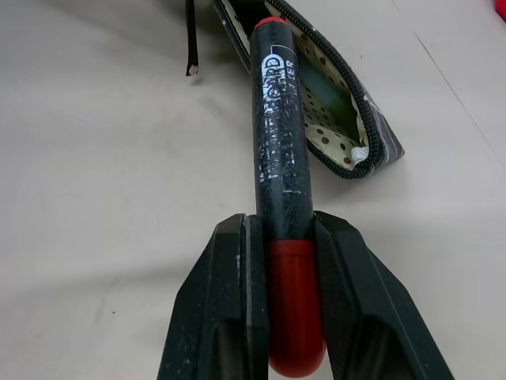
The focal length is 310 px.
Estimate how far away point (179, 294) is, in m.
0.064
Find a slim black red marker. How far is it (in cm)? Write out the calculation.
Position in the image: (281, 169)
Opposite edges: (256, 199), (311, 195)
Apparent span = sqrt((311 - 256)^2 + (199 - 195)^2) = 55 px
Real span ≈ 1.7 cm
Distance from the camera = focal length * real span / apparent span = 310 * 1.7 / 55 = 9.6 cm
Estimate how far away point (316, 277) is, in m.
0.081
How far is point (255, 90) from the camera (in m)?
0.114
